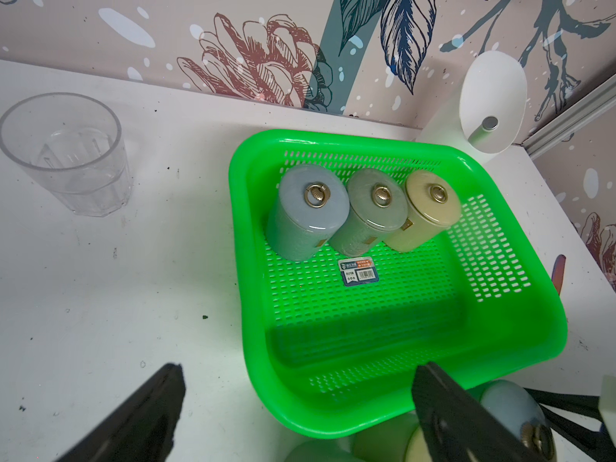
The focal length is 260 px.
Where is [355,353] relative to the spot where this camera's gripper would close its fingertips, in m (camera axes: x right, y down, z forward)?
(0.058, 0.084, 0.209)

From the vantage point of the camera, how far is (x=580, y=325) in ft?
1.529

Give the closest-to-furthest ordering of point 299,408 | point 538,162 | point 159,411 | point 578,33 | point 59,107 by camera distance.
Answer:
point 159,411, point 299,408, point 59,107, point 578,33, point 538,162

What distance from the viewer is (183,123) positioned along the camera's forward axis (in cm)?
35.7

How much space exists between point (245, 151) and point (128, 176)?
132mm

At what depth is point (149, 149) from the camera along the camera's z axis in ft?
1.075

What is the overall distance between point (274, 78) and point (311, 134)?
0.648 ft

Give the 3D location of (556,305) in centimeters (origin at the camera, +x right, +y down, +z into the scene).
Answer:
(28.7, 8.1, 31.0)

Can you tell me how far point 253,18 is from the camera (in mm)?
359

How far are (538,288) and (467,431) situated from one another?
13.57 inches

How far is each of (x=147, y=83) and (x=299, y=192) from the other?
0.326 meters

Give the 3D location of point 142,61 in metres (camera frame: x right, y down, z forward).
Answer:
(-0.242, -0.233, 0.367)

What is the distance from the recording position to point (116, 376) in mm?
227

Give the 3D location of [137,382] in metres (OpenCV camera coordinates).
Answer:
(-0.153, 0.127, 0.230)

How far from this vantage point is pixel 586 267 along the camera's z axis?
55.1cm

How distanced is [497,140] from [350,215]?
30.9 cm

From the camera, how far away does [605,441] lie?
21.5 cm

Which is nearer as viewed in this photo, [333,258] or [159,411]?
[159,411]

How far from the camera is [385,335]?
1.080 ft

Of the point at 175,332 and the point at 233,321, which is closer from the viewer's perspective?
the point at 175,332

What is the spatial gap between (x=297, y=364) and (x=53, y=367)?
216mm

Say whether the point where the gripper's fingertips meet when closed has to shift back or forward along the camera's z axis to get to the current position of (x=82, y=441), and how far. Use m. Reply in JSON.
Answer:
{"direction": "back", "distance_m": 0.036}

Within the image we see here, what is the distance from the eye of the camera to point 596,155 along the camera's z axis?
62.8cm

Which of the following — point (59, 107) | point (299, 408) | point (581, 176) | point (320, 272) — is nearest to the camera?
point (299, 408)

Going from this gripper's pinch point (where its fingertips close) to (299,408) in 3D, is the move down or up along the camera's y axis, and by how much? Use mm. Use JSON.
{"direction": "down", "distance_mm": 65}

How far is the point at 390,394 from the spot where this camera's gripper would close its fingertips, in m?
0.147

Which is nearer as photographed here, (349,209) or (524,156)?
(349,209)
